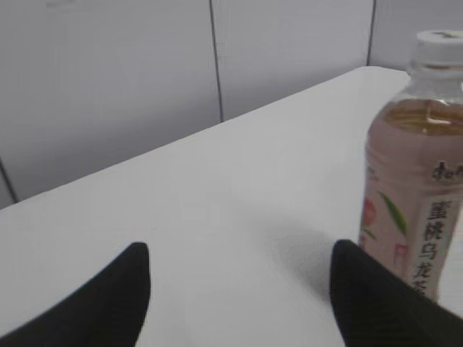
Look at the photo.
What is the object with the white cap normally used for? Holding a drink.
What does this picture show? A capped plastic bottle with Chinese writing on its label stands on a white surface, with two dark gripper fingers in the foreground.
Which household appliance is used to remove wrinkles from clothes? An iron.
lateral delta fingertips to the bottle at x=416, y=189
(in cm) right by 10.3 cm
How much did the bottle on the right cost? Can't tell from the photo.
